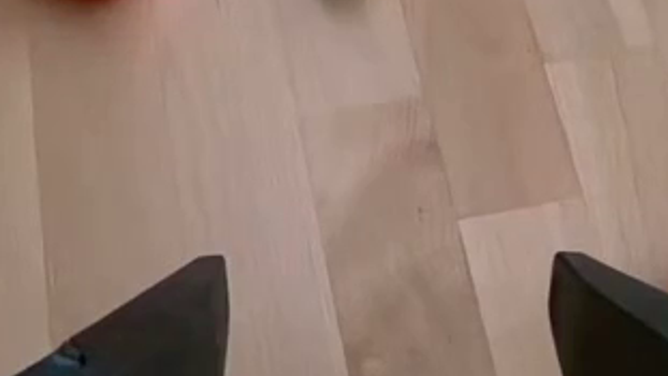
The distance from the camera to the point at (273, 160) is 24.9 centimetres.
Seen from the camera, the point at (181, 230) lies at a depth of 23.9 centimetres.
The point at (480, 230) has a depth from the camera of 24.5 centimetres.
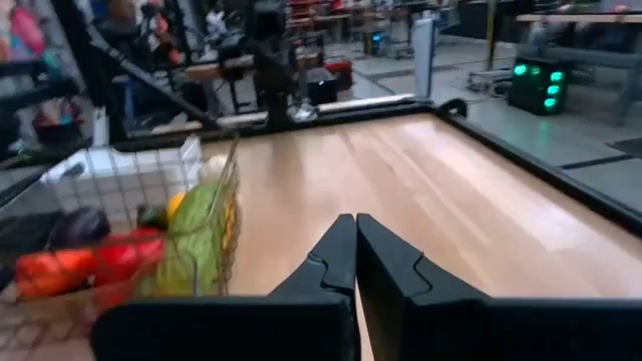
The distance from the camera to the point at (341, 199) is 47.3 centimetres.
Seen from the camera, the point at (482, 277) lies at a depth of 32.1 centimetres.
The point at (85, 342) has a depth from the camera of 29.3 centimetres.
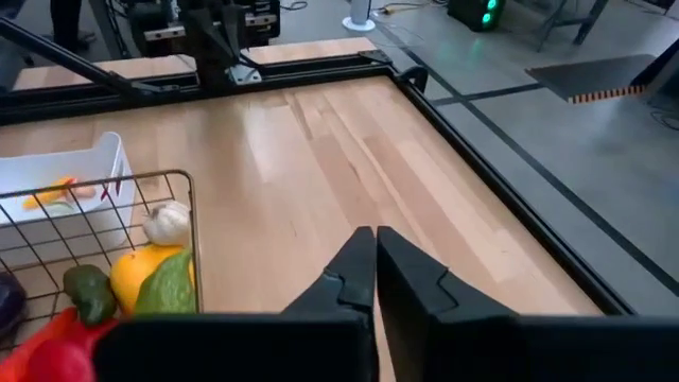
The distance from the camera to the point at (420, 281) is 6.9 centimetres.
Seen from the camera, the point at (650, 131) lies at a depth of 252.1 centimetres.
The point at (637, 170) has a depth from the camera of 217.4 centimetres.
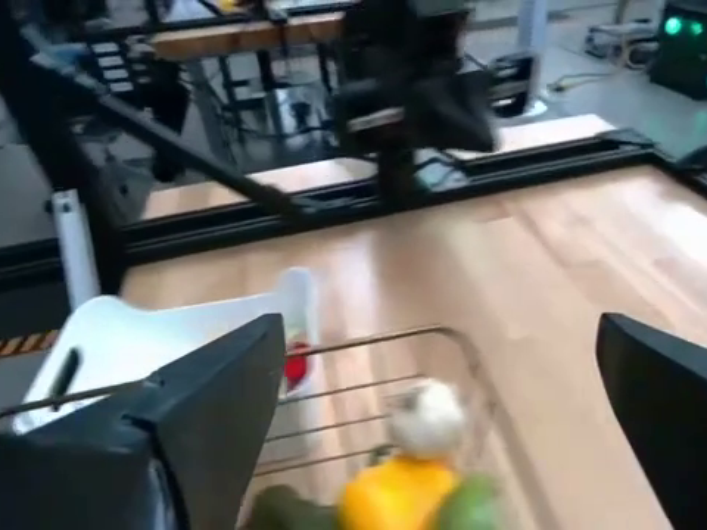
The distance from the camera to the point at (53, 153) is 54.3 centimetres.
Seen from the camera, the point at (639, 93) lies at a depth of 359.4 centimetres.
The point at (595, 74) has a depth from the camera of 395.2 centimetres.
